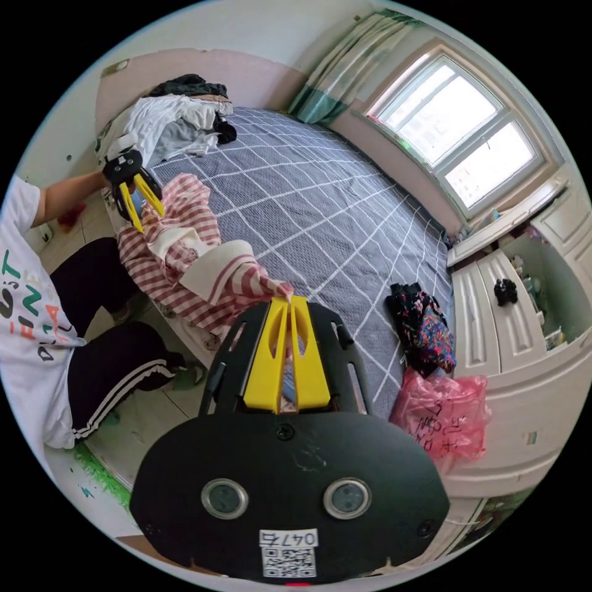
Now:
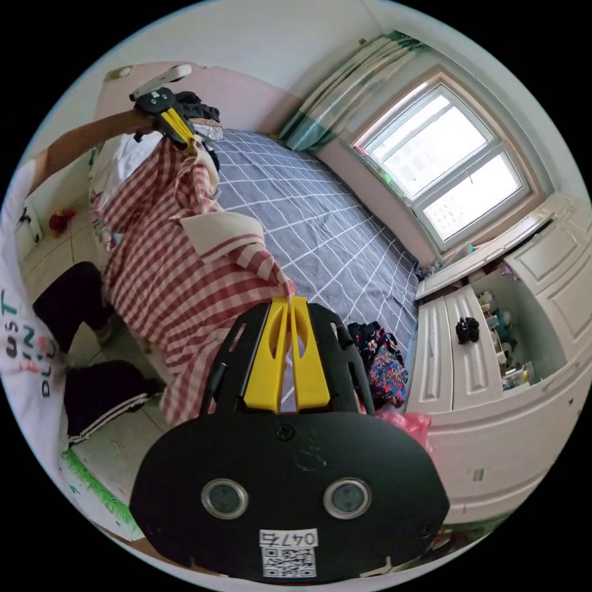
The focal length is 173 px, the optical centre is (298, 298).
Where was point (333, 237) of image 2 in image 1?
[361, 199]
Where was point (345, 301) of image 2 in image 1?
[384, 261]
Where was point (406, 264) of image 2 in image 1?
[433, 233]
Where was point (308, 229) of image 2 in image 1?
[336, 191]
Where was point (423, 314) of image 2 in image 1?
[457, 280]
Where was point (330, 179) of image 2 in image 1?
[347, 148]
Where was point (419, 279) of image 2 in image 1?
[448, 247]
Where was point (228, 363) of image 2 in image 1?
on the gripper
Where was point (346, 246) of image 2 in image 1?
[375, 209]
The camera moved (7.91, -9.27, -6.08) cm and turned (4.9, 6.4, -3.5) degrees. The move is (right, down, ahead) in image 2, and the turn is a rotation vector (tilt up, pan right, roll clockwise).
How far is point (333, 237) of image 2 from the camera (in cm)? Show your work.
In image 1: (361, 199)
Lens distortion: too large to triangulate
Depth ≈ 98.0 cm
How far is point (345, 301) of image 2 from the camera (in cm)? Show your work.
In image 1: (384, 261)
Lens distortion: too large to triangulate
Depth ≈ 78.9 cm
